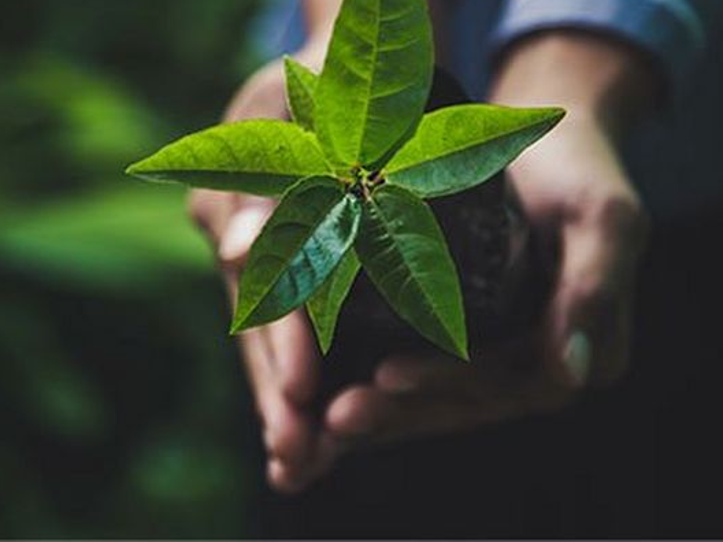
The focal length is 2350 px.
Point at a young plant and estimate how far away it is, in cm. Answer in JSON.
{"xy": [358, 167], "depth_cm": 66.6}
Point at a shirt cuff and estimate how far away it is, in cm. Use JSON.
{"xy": [605, 11], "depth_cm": 99.5}
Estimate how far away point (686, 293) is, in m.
1.267
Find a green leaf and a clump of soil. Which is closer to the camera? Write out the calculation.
Green leaf: pixel (375, 60), depth: about 66.4 cm
Clump of soil: pixel (478, 266), depth: about 81.8 cm
Compare the depths: 66.4 < 81.8
Answer: green leaf
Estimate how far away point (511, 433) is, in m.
1.255
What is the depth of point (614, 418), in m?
1.264
